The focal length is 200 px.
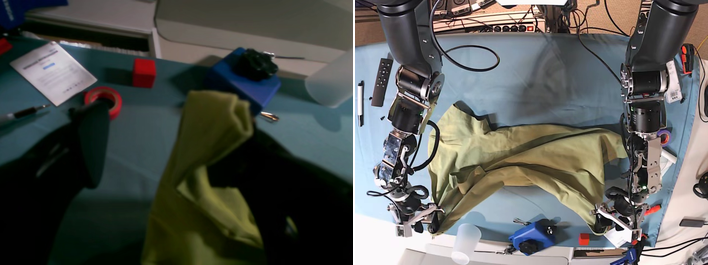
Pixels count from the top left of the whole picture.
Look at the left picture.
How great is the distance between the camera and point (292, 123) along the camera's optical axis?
1.136 feet

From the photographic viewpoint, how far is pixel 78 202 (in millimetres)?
204

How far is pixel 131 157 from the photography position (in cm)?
24.3

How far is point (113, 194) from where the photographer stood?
218mm

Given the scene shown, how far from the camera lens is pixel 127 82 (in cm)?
29.4

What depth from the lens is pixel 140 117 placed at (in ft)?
0.898

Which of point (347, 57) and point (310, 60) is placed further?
point (310, 60)

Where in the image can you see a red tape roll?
(103, 101)

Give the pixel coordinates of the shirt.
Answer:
[210, 147]

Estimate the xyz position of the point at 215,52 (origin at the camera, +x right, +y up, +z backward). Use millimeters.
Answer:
(76, 162, -410)

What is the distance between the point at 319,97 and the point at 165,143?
0.314 m

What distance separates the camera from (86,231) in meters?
0.194

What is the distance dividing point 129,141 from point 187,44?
0.250m

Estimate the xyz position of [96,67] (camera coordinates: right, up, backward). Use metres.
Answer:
(-0.120, 0.097, -0.291)

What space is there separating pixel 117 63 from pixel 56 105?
4.40 inches

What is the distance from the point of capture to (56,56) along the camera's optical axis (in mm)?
280

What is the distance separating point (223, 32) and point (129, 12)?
18.6 cm

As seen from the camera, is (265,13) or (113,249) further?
(265,13)
